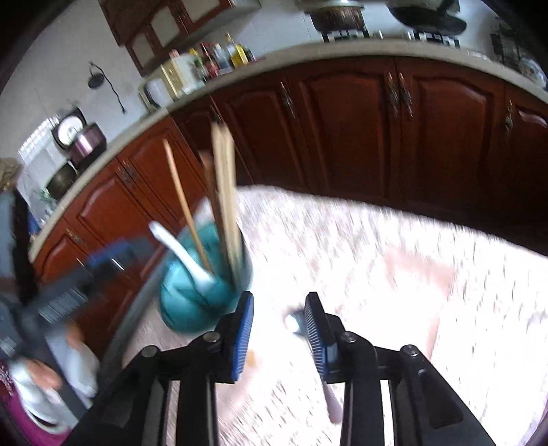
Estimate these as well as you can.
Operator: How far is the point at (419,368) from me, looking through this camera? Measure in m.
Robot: Roughly 0.053 metres from the viewpoint.
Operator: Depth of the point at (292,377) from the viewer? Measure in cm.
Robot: I'd estimate 21.9 centimetres.
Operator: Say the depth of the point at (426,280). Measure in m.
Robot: Maybe 0.213 metres.
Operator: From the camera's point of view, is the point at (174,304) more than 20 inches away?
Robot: No.
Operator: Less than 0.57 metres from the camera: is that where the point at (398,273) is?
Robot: Yes.
